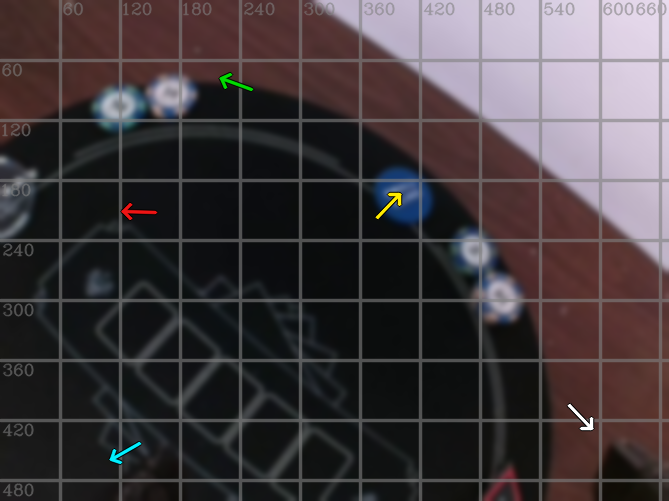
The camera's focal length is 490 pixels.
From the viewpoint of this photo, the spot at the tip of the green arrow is 0.383 metres away.
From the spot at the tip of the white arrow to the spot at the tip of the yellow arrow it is 0.254 metres.
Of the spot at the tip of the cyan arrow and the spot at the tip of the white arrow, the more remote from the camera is the spot at the tip of the white arrow.
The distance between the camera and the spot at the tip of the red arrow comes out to 0.316 metres.
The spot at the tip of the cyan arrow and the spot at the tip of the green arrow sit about 0.296 metres from each other.
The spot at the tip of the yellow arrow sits 0.381 metres from the camera.
